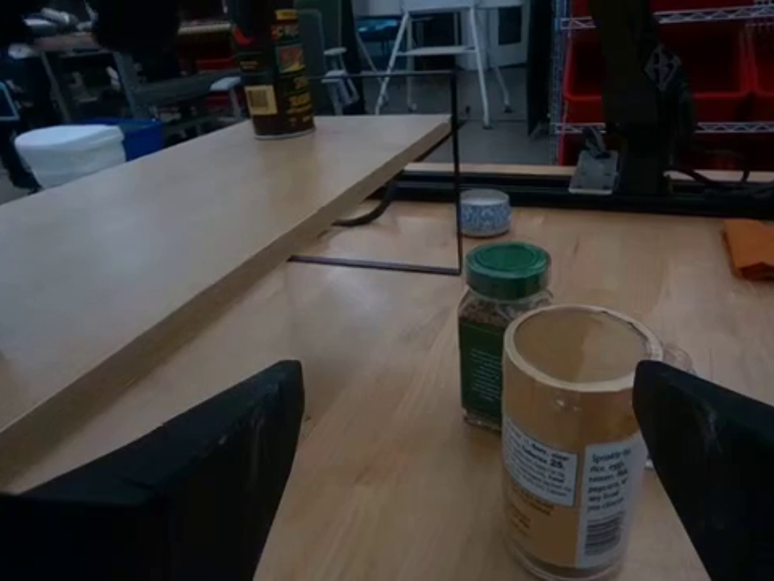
Question: For alignment with the tan canister, what lateral step should the arm take? Round it.
Answer: 5 centimetres right or so.

Question: Estimate how much forward motion is left before the fingertips come level with the green-capped jar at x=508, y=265. Round it.
Answer: 17 centimetres forward.

Question: Is the green-capped jar leftwards compared to the claw? Answer yes or no.
Answer: No

Question: how far till the fingertips are even with the tan canister
Round it.
Answer: The tan canister is 10 centimetres ahead.

